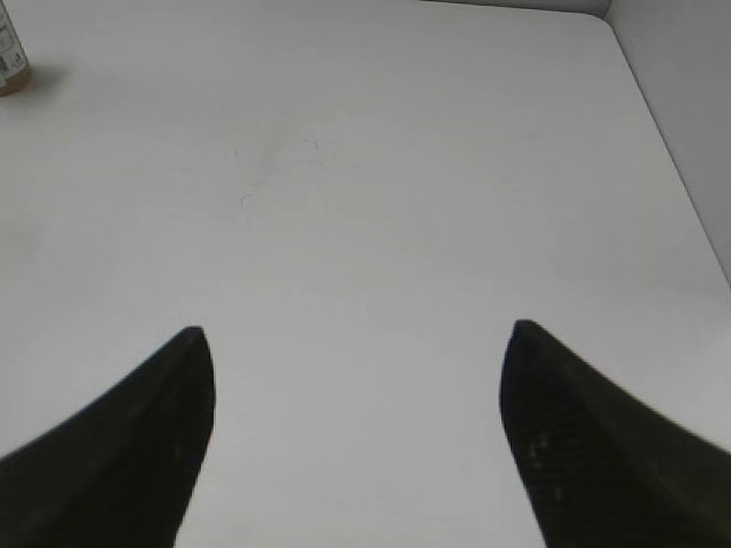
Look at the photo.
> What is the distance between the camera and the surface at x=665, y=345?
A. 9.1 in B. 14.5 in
B
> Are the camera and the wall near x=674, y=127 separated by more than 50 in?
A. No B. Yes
A
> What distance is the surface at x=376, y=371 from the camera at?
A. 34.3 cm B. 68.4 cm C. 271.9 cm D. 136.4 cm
A
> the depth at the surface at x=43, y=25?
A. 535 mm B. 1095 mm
A
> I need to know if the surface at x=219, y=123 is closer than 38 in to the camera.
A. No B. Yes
B
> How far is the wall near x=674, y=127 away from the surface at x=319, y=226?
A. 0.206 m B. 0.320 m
B
